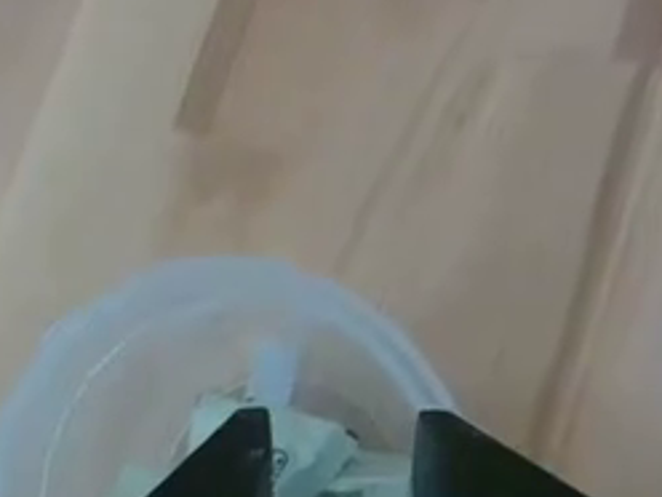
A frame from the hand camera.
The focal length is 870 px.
Give me the range from the camera to the point at column 190, row 137. Answer in a sentence.
Answer: Along the camera's viewing axis, the point at column 190, row 137 is 24.4 cm out.
What's nearer the camera in this picture, the point at column 41, row 121 or the point at column 473, row 244? Answer in a sentence.
Answer: Between the point at column 41, row 121 and the point at column 473, row 244, the one closer to the camera is the point at column 473, row 244.
Checking: how far is the point at column 407, row 220 from my camera right now? Answer in a sentence.
Answer: From the lens, the point at column 407, row 220 is about 22.5 cm away.
Tell me the distance from the camera to the point at column 124, row 94. Answer in a sentence.
Answer: The range from the camera to the point at column 124, row 94 is 25.2 cm.
distance from camera to the point at column 236, row 241? Answer in a sentence.
Answer: The camera sees the point at column 236, row 241 at a depth of 23.4 cm.
How much distance separates the camera from the point at column 433, row 212? Answer in a sentence.
Answer: The point at column 433, row 212 is at a depth of 22.4 cm.
In the actual world, the point at column 433, row 212 is how far from the point at column 190, row 137? Answer in a sentence.
Answer: Measured point to point, the point at column 433, row 212 and the point at column 190, row 137 are 7.2 cm apart.
